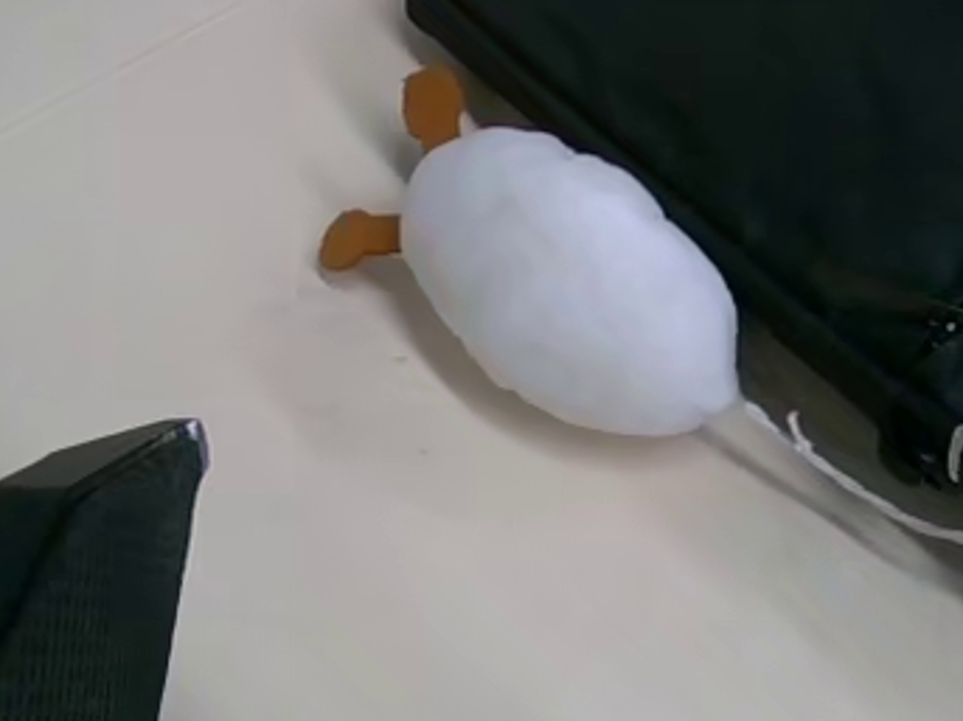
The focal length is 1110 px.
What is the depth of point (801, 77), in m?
0.284
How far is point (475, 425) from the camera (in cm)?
28.0
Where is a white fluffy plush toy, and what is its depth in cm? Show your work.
Pixel: (571, 279)
Opposite edges: (407, 187), (737, 384)
Size in the image = sqrt((737 - 407)^2 + (384 - 187)^2) = 384 px
Real size ≈ 9.5 cm
Distance = focal length * real size / size in the image = 1110 * 9.5 / 384 = 27.5 cm
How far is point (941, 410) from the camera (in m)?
0.232
